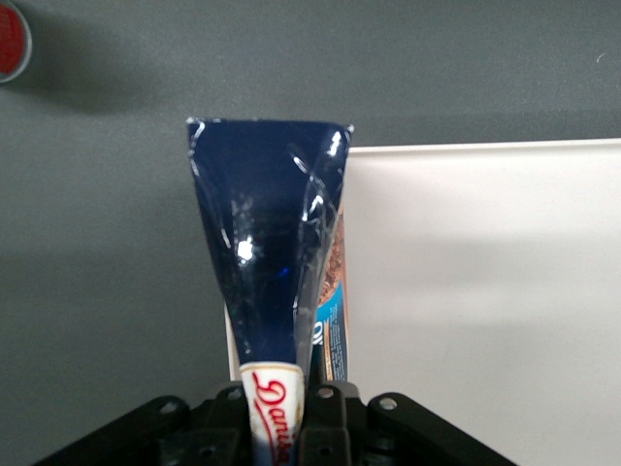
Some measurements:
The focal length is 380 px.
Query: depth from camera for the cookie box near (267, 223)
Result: ~9.3 centimeters
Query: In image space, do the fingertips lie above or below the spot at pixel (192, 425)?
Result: above
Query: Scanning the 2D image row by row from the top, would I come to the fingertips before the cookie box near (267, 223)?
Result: no
